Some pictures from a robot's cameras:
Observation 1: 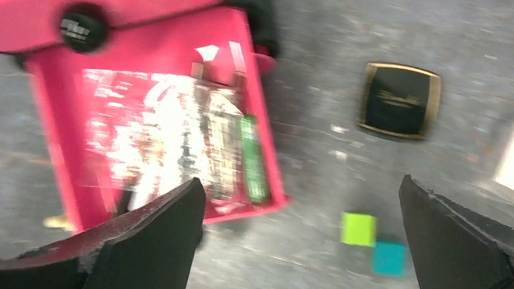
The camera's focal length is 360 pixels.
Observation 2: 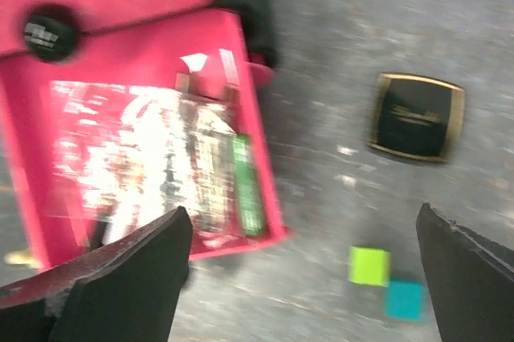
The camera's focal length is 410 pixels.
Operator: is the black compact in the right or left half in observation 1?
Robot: Right.
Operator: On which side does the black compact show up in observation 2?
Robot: Right.
